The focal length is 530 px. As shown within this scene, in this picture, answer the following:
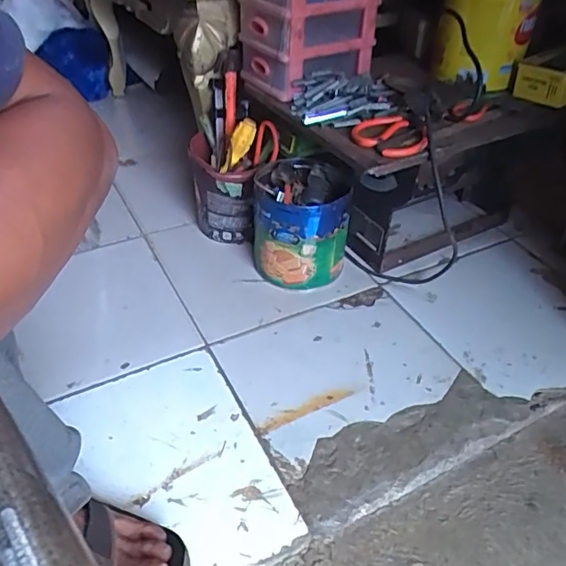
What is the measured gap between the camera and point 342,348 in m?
0.752

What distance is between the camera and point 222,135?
0.867m

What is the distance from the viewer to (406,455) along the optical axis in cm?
62.7

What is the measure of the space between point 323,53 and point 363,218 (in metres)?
0.260

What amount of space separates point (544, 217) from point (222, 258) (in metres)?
0.621

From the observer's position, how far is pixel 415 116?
2.464 feet

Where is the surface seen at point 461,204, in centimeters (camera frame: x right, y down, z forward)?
(34.2, -15.0, 101.2)

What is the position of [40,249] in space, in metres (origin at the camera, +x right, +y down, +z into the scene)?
(-0.112, -0.016, 0.244)

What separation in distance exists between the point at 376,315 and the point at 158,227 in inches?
16.41

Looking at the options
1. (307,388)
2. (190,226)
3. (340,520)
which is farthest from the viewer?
(190,226)

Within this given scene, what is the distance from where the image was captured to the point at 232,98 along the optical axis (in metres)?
0.832

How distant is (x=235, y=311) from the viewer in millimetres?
793

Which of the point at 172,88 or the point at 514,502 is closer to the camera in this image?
the point at 514,502

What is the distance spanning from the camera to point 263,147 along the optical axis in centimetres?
82.2

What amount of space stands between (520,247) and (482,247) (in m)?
0.071

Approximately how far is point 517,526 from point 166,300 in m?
0.551

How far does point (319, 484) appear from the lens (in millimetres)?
588

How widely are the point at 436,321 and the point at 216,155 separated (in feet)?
1.476

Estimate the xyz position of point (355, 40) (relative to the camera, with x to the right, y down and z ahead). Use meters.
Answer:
(0.109, -0.365, 0.800)

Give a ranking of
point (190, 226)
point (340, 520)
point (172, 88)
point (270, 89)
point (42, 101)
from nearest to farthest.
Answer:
point (42, 101), point (340, 520), point (270, 89), point (190, 226), point (172, 88)

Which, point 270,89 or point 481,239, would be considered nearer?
point 270,89

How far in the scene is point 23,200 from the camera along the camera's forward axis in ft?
0.783

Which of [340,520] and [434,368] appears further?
[434,368]
